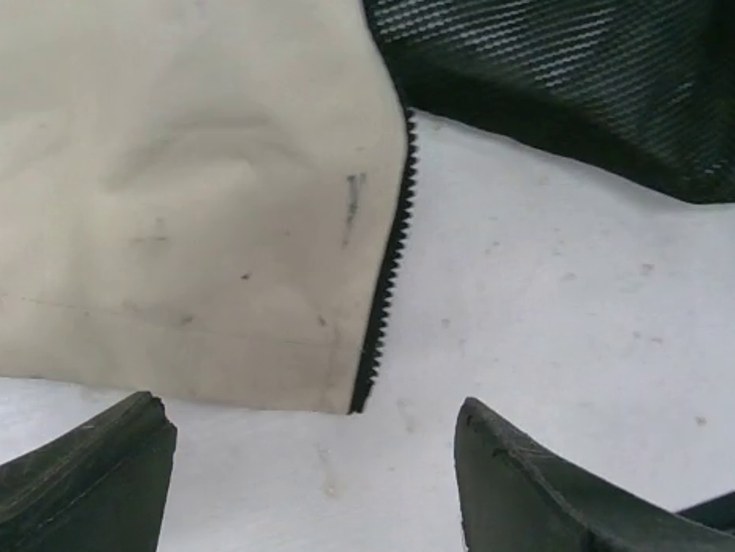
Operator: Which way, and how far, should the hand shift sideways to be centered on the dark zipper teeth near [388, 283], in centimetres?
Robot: right 2.4
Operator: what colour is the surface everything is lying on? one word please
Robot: white
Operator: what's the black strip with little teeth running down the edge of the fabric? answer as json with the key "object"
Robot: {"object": "zipper"}
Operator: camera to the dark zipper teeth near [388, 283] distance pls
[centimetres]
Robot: 23.2
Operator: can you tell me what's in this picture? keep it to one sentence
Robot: a piece of beige fabric with a black zipper along one edge lies on a scuffed white surface, with some black mesh-like material at the top right and two dark gripper fingers at the bottom.
